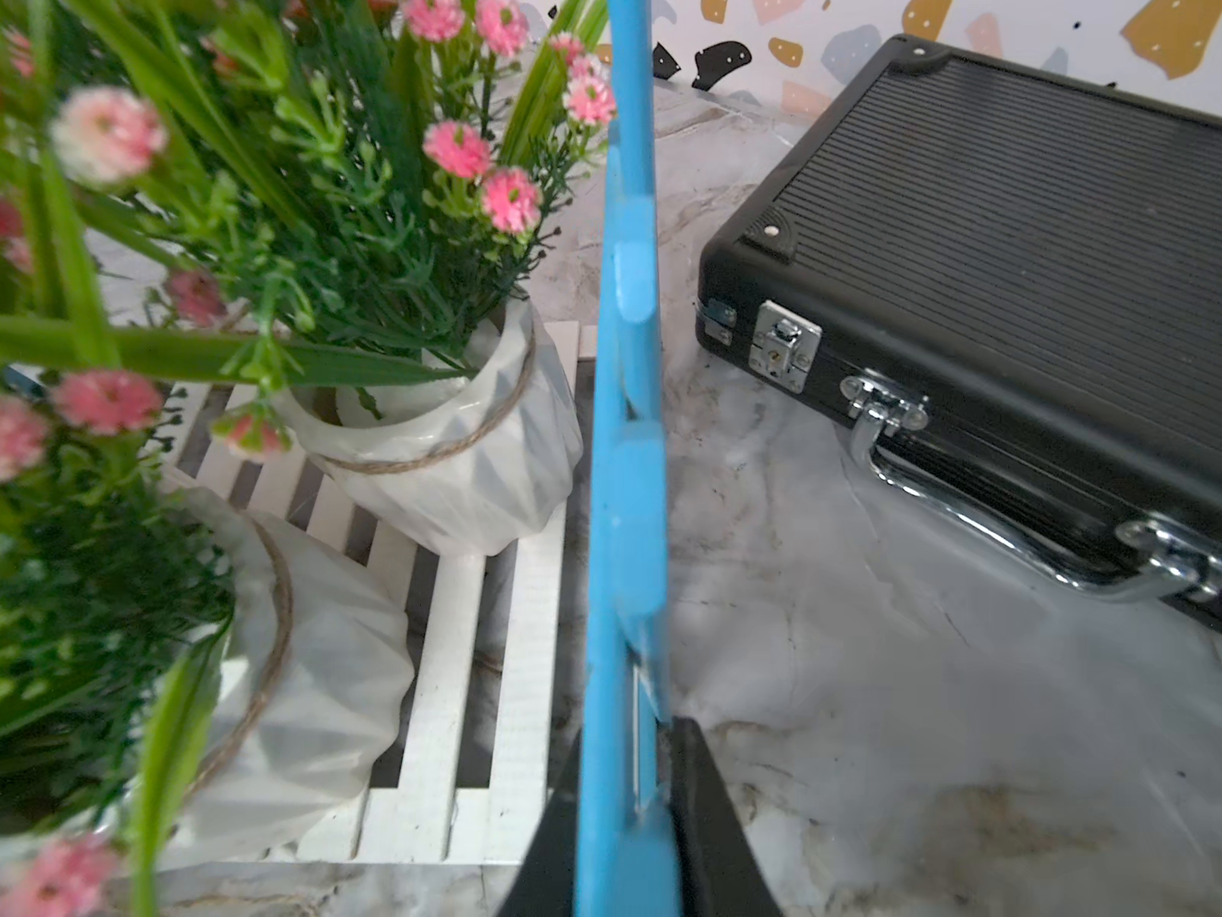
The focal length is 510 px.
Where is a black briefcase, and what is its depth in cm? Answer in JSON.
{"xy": [1065, 277], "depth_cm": 19.8}
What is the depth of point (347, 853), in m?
0.17
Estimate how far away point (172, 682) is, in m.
0.10
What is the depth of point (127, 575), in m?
0.09
